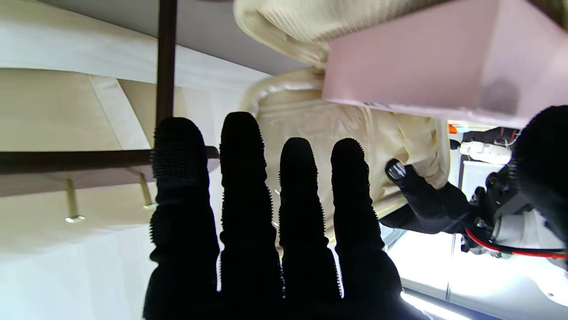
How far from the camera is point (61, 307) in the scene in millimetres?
294

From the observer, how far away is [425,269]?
104.78 inches

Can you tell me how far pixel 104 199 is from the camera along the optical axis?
1.071 feet

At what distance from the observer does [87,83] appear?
1.036ft

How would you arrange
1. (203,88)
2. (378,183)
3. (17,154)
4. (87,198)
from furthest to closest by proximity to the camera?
(203,88) → (87,198) → (378,183) → (17,154)

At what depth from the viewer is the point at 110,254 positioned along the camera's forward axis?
0.33 meters

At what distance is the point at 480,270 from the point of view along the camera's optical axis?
245.9cm

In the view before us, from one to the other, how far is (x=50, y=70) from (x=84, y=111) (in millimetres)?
57

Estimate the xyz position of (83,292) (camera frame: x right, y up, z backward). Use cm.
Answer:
(-26.7, -17.4, -30.9)

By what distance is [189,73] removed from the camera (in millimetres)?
411

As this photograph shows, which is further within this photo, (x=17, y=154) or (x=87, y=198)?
(x=87, y=198)

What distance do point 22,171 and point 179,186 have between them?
12.5cm

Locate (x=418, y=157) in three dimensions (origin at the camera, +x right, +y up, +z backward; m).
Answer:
(0.119, 0.001, -0.225)

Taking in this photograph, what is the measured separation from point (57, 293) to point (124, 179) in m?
0.23

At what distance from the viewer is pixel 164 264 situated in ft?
0.29

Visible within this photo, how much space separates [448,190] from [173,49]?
0.30 meters

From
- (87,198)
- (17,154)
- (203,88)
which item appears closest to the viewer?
(17,154)

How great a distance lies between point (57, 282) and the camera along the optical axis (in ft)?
0.96

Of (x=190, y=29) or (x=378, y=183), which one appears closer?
(x=378, y=183)

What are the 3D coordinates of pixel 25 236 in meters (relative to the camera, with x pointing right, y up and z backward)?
(-0.305, -0.091, -0.274)

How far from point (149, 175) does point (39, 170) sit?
0.07 m

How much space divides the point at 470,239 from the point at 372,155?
159mm

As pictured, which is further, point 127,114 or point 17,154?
point 127,114
